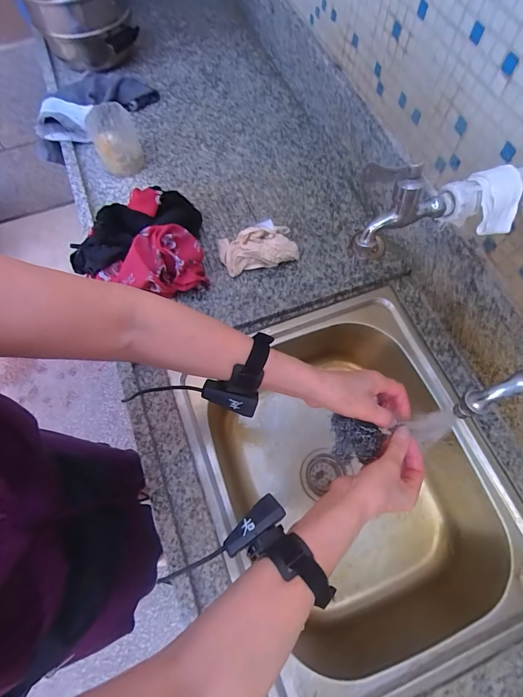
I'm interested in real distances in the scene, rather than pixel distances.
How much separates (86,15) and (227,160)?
18.83 inches

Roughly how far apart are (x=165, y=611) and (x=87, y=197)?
79.8cm

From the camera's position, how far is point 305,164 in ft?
2.778

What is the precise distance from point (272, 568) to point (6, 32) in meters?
1.700

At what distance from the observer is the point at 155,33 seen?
1.060 metres

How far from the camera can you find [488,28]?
43.3cm

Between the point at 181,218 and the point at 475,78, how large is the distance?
1.633 ft

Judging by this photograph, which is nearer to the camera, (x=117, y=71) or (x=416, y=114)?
(x=416, y=114)

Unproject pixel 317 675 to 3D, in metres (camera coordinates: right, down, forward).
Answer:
(0.076, 0.444, 0.483)

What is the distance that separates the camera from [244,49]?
41.06 inches

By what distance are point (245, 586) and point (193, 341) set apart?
0.757 ft

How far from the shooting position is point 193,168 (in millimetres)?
838

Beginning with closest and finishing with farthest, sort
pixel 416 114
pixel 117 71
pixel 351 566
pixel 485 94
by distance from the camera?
pixel 485 94, pixel 416 114, pixel 351 566, pixel 117 71

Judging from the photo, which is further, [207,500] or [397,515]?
[397,515]

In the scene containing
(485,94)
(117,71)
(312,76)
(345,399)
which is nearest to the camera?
(345,399)

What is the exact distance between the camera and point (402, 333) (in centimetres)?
67.4

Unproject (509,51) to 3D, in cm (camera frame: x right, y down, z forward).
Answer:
(29.2, -34.9, 41.8)

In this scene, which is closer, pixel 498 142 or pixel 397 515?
pixel 498 142

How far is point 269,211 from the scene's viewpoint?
0.792m

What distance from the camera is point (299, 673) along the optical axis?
1.589 ft

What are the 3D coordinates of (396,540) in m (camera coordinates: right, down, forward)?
(0.262, 0.372, 0.689)

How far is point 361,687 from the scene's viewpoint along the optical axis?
47.5 centimetres

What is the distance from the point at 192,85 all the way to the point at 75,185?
1.497 ft
